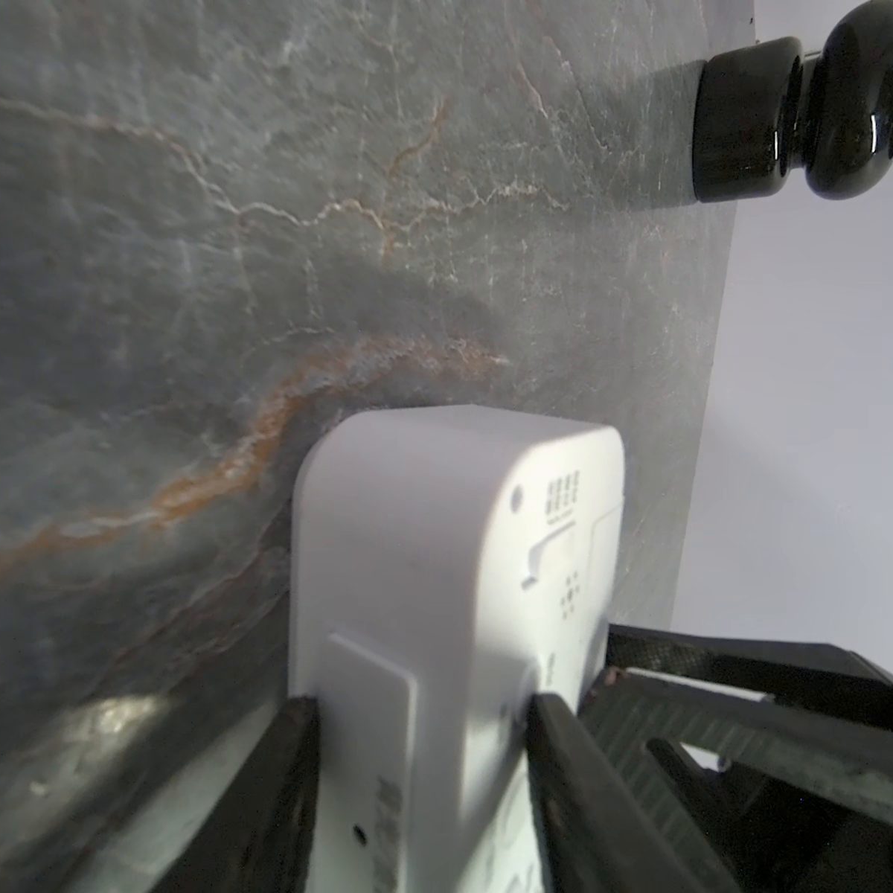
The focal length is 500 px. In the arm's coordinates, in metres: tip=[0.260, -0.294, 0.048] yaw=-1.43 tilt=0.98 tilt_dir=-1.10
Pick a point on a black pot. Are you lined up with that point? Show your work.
Black pot: pixel (850, 117)
Going straight down, the gripper lands at: (411, 724)
Gap right in the image ≈ 0.351 m
Gap up in the image ≈ 0.187 m
Image right, in the arm's axes = (cos(yaw), sin(yaw)) = (cos(-1.43), sin(-1.43)) = (0.140, -0.990)
Image up, in the arm's axes = (-sin(yaw), cos(yaw)) = (0.990, 0.140)
Move = gap right * image right + gap up * image up = 0.351 * (0.140, -0.990) + 0.187 * (0.990, 0.140) = (0.234, -0.321) m
Target = tip + move = (0.260, -0.294) + (0.234, -0.321) = (0.494, -0.615) m
Distance to move = sqrt(0.234^2 + (-0.321)^2) = 0.397 m
Lined up (within 0.02 m)? 0.397 >= 0.02, so no
